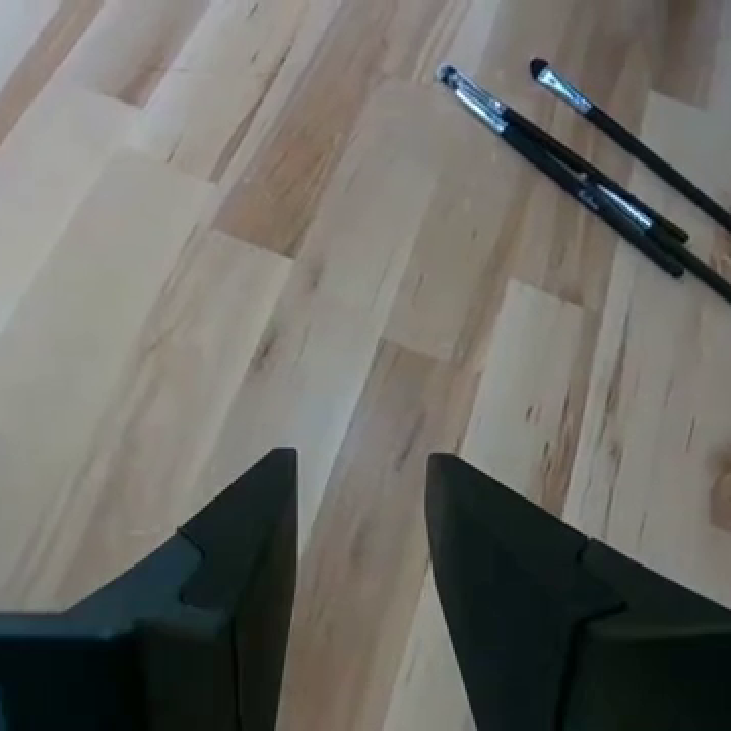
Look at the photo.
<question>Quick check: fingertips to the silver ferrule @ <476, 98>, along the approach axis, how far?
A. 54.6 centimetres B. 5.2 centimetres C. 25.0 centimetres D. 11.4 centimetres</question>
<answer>C</answer>
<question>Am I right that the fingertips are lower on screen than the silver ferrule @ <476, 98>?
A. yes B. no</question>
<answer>A</answer>
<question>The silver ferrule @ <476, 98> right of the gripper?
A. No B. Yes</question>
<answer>B</answer>
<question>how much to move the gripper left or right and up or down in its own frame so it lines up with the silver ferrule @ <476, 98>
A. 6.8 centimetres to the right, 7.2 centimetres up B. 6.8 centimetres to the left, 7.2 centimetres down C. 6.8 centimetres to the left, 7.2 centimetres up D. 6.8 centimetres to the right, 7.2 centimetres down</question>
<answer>A</answer>
